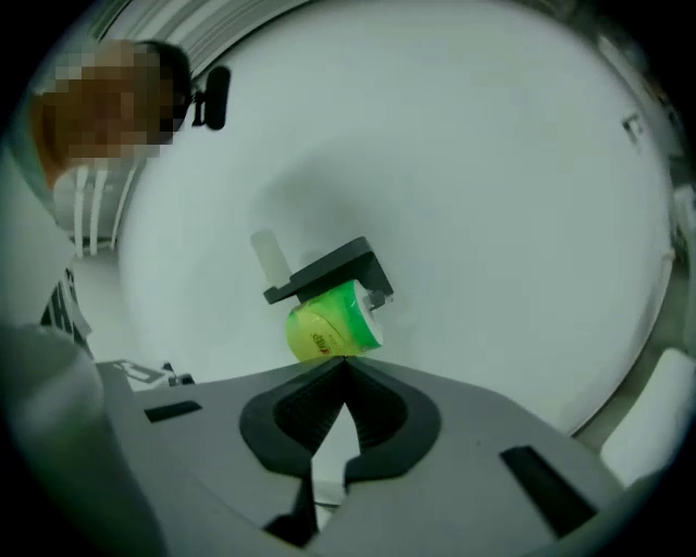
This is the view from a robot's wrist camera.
### How far into the scene is the pale tube at (268, 256), counting from the camera?
236 mm

### does pixel (294, 188) sit further than 500 mm away from the lens
Yes or no?
no

### Is pixel (251, 293) further away from the camera than pixel (325, 252)? Yes or no?
yes

### how about pixel (209, 272), is it farther than 660 mm from the camera
Yes or no?
no

### Which sits closer to the camera, pixel (225, 218) or pixel (462, 160), in this frame?
pixel (462, 160)

### How far would I have to move to get from pixel (325, 252) to the pale tube at (268, 256) in a straight line?
101 mm

### Quick sanity check: pixel (461, 366) more than 550 mm out from the camera? Yes or no?
no

